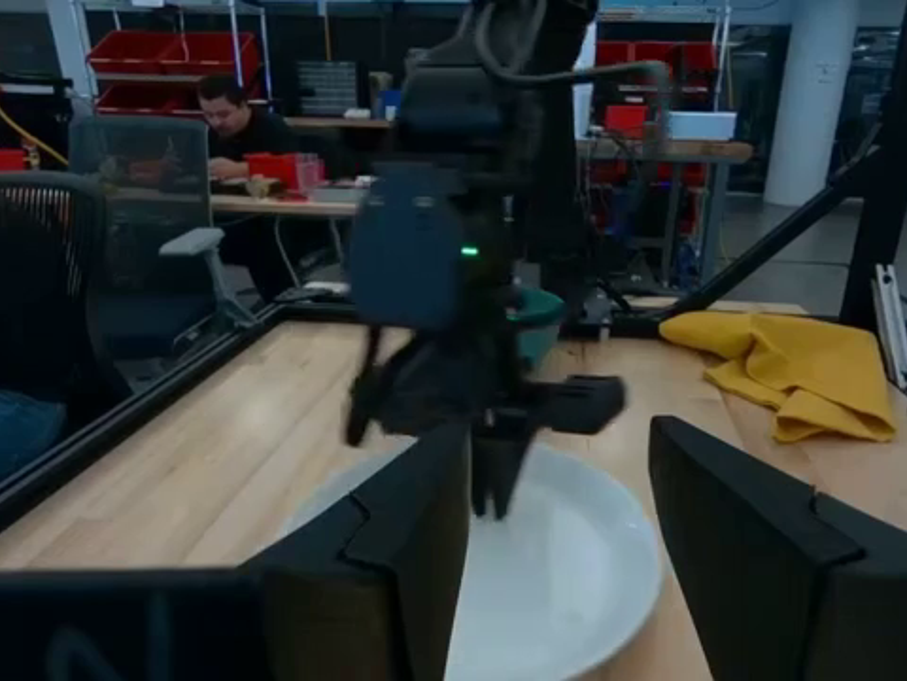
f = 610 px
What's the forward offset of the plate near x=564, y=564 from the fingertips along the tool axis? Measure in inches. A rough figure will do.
~9 in.
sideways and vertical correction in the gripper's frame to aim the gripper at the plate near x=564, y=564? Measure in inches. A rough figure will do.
Right 1 in; down 8 in.
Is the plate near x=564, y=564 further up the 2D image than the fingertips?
No.
